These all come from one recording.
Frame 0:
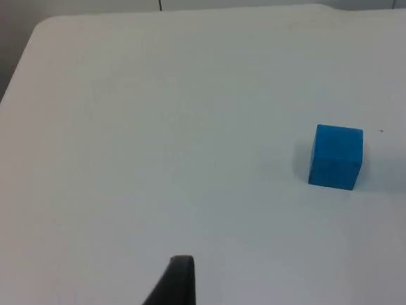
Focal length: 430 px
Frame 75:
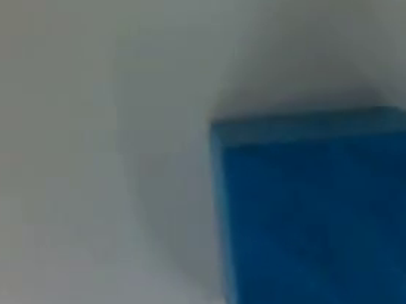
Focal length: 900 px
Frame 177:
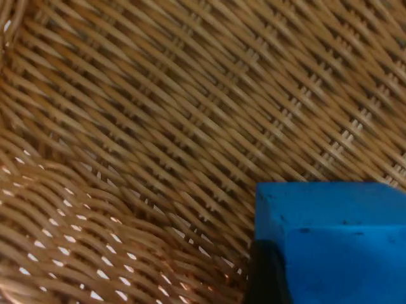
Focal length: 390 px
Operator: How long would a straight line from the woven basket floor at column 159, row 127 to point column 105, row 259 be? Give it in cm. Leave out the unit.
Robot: 5.4
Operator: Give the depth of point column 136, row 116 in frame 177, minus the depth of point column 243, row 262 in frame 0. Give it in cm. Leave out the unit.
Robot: -27.6
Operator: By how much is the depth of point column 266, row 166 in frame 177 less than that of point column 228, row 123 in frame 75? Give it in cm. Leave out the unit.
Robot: 7.6
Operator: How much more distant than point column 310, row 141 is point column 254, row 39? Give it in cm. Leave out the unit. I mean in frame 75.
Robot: 4.9
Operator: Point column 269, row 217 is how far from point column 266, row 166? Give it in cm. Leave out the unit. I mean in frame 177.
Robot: 4.1
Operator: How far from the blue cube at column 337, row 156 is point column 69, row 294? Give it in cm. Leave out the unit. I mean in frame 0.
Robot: 30.1
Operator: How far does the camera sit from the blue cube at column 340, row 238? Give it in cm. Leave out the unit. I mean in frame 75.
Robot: 18.6
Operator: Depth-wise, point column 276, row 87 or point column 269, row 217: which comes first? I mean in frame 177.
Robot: point column 269, row 217
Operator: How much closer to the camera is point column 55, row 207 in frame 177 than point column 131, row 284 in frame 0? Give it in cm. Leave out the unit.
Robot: 27.8
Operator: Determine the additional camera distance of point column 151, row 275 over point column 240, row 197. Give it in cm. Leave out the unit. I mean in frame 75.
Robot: 5.3
